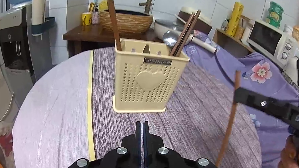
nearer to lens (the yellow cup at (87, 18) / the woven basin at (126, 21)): The woven basin
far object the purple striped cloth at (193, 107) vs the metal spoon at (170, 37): The purple striped cloth
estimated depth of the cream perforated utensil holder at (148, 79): 251 millimetres
